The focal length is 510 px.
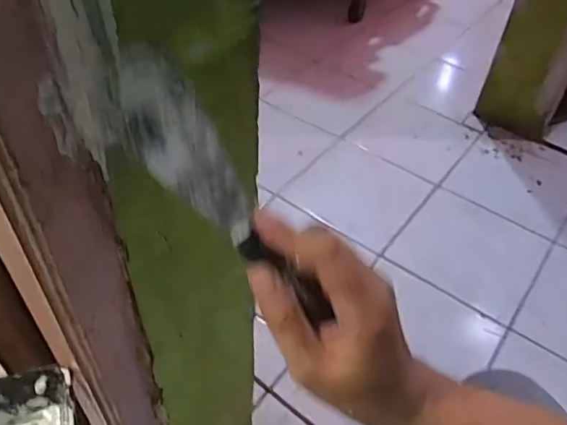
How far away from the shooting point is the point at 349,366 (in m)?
0.28

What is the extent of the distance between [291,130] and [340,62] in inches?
19.00

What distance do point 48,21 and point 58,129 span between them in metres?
0.06

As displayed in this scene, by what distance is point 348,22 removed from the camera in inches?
80.34

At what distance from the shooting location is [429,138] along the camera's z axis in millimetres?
1515

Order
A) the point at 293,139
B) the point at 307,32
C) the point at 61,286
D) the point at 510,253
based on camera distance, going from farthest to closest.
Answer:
1. the point at 307,32
2. the point at 293,139
3. the point at 510,253
4. the point at 61,286

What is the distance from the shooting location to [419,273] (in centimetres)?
115.3

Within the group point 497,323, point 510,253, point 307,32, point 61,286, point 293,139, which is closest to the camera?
point 61,286

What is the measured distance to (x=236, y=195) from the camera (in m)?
0.28

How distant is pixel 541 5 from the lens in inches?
54.36

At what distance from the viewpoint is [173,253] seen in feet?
1.33

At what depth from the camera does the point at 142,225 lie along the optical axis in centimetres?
35.2

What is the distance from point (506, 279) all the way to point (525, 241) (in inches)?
5.06

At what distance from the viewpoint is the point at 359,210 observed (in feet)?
4.00

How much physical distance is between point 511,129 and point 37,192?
1.55m

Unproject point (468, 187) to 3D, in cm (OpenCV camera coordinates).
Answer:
(49.5, -6.7, 137.7)

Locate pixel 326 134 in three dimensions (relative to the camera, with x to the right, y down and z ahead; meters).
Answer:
(0.131, -0.237, 1.564)

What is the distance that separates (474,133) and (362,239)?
60.5 cm

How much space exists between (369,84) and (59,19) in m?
1.66

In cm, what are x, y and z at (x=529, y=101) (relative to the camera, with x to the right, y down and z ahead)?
(72.4, -32.7, 151.8)

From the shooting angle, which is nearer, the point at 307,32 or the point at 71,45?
the point at 71,45

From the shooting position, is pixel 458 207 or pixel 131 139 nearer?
pixel 131 139
